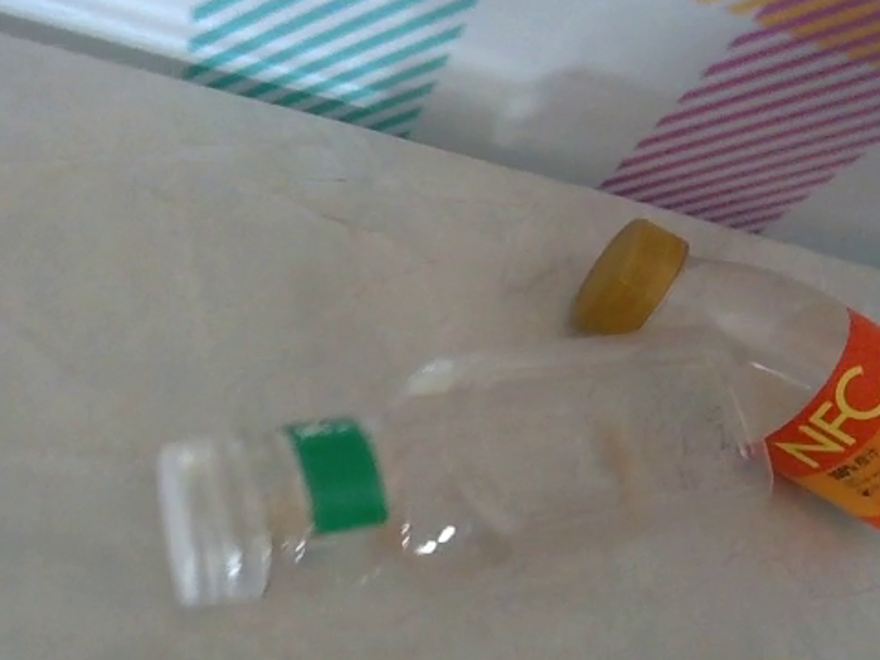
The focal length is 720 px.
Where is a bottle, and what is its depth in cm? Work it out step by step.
Position in the image: (857, 414)
Opposite edges: (759, 437), (836, 301)
Span in pixels = sqrt((836 - 759)^2 + (437 - 301)^2) = 156 px
Physical span ≈ 5.0 cm
Distance = focal length * physical span / span in pixels = 720 * 5.0 / 156 = 23.1 cm
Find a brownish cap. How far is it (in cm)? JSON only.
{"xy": [631, 276], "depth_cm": 23.1}
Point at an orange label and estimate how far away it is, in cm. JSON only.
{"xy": [877, 445], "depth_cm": 22.8}
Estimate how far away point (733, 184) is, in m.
0.30
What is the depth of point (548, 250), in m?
0.28
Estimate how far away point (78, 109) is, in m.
0.23
